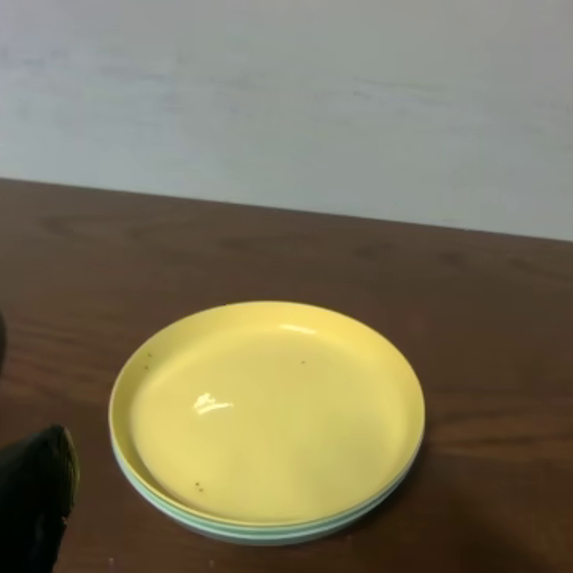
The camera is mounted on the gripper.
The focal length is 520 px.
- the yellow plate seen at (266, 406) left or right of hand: left
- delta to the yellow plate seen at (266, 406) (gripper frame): 3.7 cm to the left; 13.6 cm down; 19.4 cm forward
